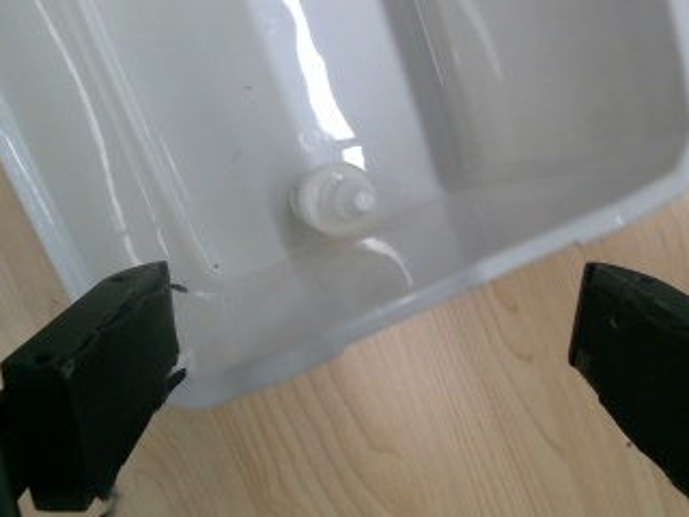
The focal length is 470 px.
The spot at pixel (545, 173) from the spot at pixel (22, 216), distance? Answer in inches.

9.1 inches.

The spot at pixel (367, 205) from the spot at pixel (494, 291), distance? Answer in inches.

3.6 inches.

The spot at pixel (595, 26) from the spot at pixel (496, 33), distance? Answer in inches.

2.4 inches.

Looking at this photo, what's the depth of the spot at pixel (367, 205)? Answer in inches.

9.5 inches.

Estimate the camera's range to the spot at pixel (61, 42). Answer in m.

0.205 metres.

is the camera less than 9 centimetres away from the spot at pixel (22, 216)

No.

